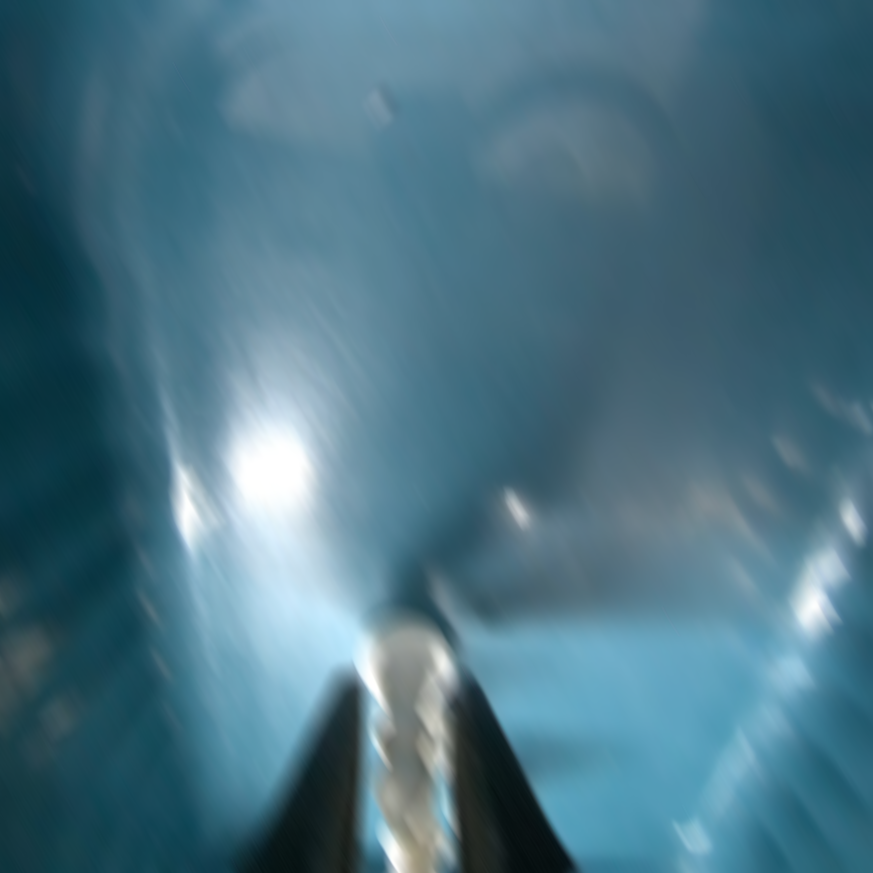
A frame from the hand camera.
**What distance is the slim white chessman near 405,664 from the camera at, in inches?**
I'd estimate 3.9 inches.

